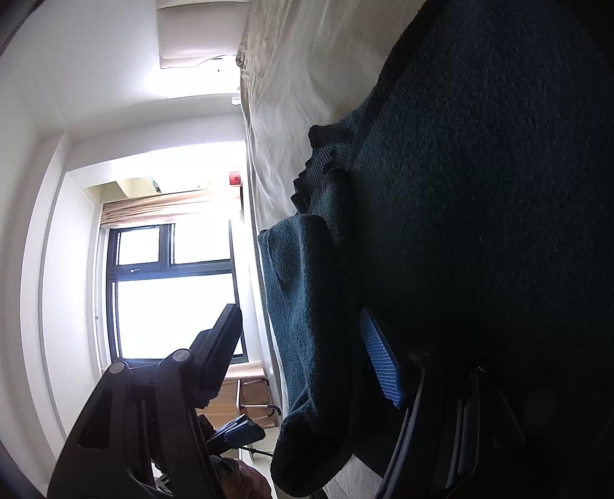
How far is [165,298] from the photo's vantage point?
2191 millimetres

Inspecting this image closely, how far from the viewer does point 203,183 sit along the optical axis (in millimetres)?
2468

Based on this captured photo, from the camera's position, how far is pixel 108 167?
1697 mm

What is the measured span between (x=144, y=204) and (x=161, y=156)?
27.76 inches

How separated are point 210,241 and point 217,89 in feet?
5.297

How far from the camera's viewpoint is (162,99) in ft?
5.391

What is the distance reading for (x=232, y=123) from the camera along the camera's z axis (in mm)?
2087

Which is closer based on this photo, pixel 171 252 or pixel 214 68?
pixel 214 68

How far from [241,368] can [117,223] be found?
2.139 meters

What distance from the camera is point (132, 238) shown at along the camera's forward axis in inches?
91.52

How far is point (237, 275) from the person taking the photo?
2441 mm

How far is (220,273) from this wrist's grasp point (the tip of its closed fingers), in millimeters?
2478

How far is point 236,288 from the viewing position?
2.436 m

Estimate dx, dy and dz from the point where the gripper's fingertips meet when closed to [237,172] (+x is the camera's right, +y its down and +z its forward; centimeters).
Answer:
(-68.1, -83.7, 233.6)

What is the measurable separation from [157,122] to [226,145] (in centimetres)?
84.2

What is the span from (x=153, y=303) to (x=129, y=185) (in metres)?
1.345

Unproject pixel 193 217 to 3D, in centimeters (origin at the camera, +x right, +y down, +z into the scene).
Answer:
(-117.5, -31.8, 244.6)

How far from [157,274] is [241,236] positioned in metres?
1.050

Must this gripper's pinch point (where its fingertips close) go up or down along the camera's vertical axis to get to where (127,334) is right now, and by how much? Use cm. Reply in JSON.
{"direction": "down", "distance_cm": 93.5}

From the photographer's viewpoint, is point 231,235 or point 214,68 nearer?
point 214,68

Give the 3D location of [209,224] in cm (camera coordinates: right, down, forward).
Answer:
(-103.0, -24.4, 258.0)

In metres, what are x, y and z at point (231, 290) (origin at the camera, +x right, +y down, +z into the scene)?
(-0.711, 0.474, 2.413)

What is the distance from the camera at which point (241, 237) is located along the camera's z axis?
2558 mm
